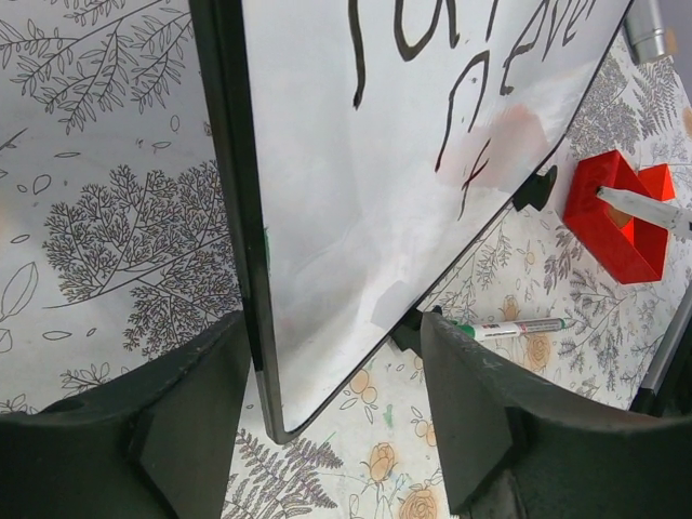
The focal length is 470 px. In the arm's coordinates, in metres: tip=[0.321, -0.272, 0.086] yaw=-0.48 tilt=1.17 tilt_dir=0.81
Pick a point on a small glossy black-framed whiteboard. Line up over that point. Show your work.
Small glossy black-framed whiteboard: at (391, 103)
Where the gripper would land: (335, 323)
Gap right in the picture: about -0.019 m (measured parallel to the ground, though from here the point appears right of the landing spot)
Gap up in the picture: about 0.045 m
Picture right, in the arm's axes = (cos(yaw), sin(yaw)) = (cos(-0.48), sin(-0.48)) = (0.887, -0.462)
Picture up, in the arm's axes = (-sin(yaw), cos(yaw)) = (0.462, 0.887)
Move = gap right * picture right + gap up * picture up = -0.019 * (0.887, -0.462) + 0.045 * (0.462, 0.887) = (0.004, 0.049) m
Goal = tip + move = (0.321, -0.272) + (0.004, 0.049) = (0.325, -0.223) m
Length of the move = sqrt(0.004^2 + 0.049^2) = 0.049 m
Lined up to begin with (within 0.02 m)? 0.049 >= 0.02, so no
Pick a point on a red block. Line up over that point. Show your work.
Red block: at (627, 242)
Where the gripper would land: (335, 323)
Gap right in the picture: about 0.295 m
Gap up in the picture: about 0.079 m
Picture right, in the arm's axes = (cos(yaw), sin(yaw)) = (cos(-0.48), sin(-0.48)) = (0.887, -0.462)
Picture up, in the arm's axes = (-sin(yaw), cos(yaw)) = (0.462, 0.887)
Move = gap right * picture right + gap up * picture up = 0.295 * (0.887, -0.462) + 0.079 * (0.462, 0.887) = (0.298, -0.066) m
Goal = tip + move = (0.321, -0.272) + (0.298, -0.066) = (0.619, -0.338) m
Length of the move = sqrt(0.298^2 + (-0.066)^2) = 0.305 m
Lined up to begin with (within 0.02 m)? 0.305 >= 0.02, so no
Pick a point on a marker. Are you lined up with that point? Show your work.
Marker: at (500, 330)
Where the gripper would land: (335, 323)
Gap right in the picture: about 0.168 m
Gap up in the picture: about 0.009 m
Picture right, in the arm's axes = (cos(yaw), sin(yaw)) = (cos(-0.48), sin(-0.48)) = (0.887, -0.462)
Picture up, in the arm's axes = (-sin(yaw), cos(yaw)) = (0.462, 0.887)
Move = gap right * picture right + gap up * picture up = 0.168 * (0.887, -0.462) + 0.009 * (0.462, 0.887) = (0.153, -0.070) m
Goal = tip + move = (0.321, -0.272) + (0.153, -0.070) = (0.474, -0.342) m
Length of the move = sqrt(0.153^2 + (-0.070)^2) = 0.168 m
Lined up (within 0.02 m)? 0.168 >= 0.02, so no
